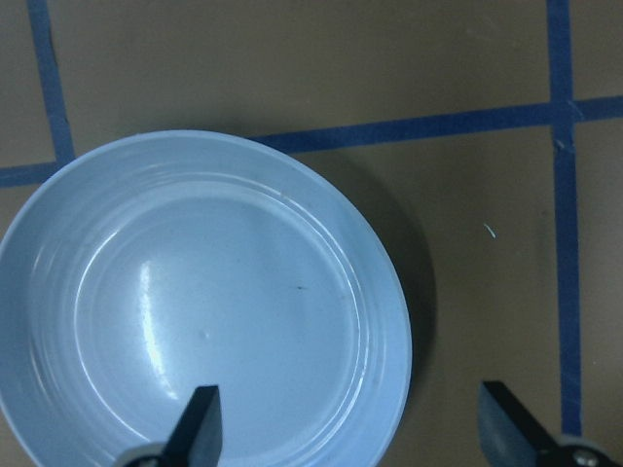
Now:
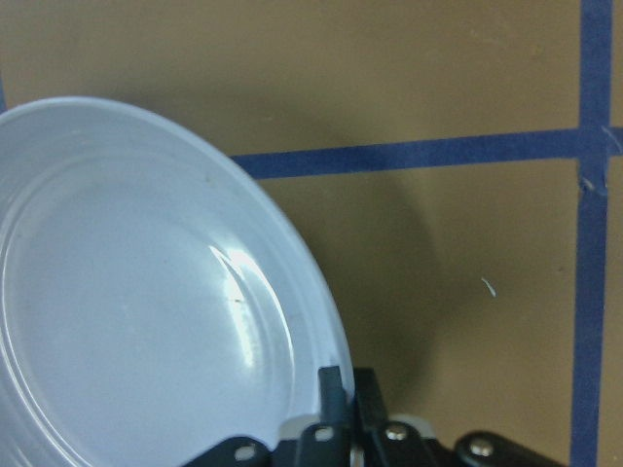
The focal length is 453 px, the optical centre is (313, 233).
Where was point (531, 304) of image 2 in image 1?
[523, 242]
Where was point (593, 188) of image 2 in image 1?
[564, 147]
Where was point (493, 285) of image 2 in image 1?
[492, 229]
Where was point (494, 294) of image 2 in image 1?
[494, 236]
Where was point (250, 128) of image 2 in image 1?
[291, 111]
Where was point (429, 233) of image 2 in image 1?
[441, 189]
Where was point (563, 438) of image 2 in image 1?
[553, 350]
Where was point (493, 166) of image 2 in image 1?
[488, 134]
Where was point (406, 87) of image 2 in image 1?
[418, 73]
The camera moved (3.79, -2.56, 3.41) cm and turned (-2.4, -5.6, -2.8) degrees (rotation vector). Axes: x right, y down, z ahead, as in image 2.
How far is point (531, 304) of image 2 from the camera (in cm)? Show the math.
Same point in image 1: (523, 242)
Lens distortion: small
Corrected for the turn = (523, 242) rotated by (2.4, 5.6, 2.8) degrees = (579, 235)
Disparity in y = 235 - 304 = -69 px
Pixels from centre = 235 - 233 = 2 px
Depth = (focal length × move down - pixels from centre × move ahead) / disparity = (453 × (-2.56) - 2 × 3.41) / (-69) = (-1159.68 - 6.82) / (-69) = -1166.5 / (-69) = 16.9 cm
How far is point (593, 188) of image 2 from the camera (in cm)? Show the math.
Same point in image 1: (564, 147)
Lens distortion: small
Corrected for the turn = (564, 147) rotated by (2.4, 5.6, 2.8) degrees = (633, 135)
Disparity in y = 135 - 188 = -53 px
Pixels from centre = 135 - 233 = -98 px
Depth = (focal length × move down - pixels from centre × move ahead) / disparity = (453 × (-2.56) - (-98) × 3.41) / (-53) = (-1159.68 - (-334.18)) / (-53) = -825.5 / (-53) = 15.6 cm
